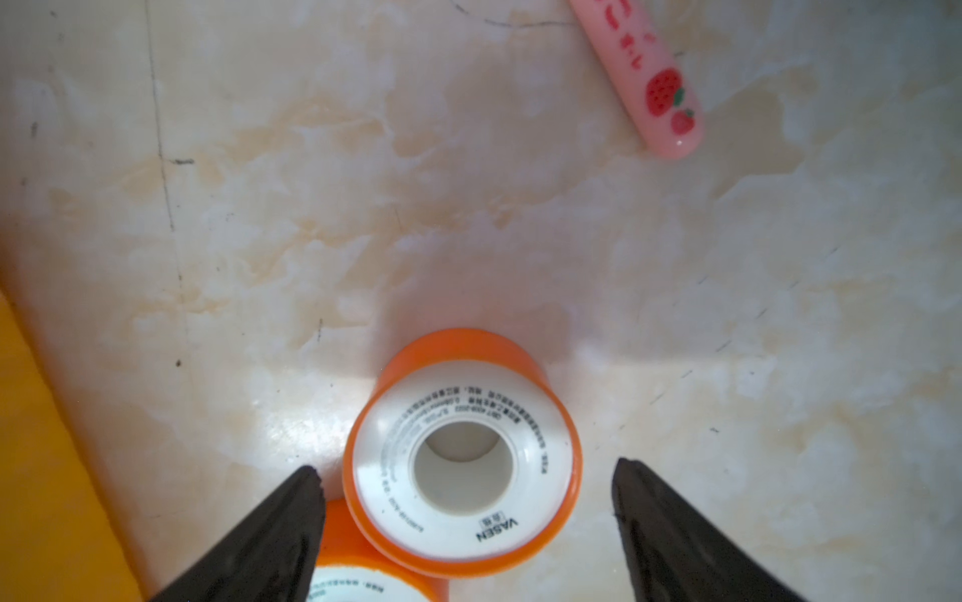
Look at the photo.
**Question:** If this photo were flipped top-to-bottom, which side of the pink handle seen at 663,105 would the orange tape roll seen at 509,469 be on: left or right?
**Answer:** left

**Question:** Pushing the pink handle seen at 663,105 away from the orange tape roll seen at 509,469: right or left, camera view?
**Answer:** right

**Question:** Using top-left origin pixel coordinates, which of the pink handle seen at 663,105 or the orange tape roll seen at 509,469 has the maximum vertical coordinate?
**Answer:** the orange tape roll

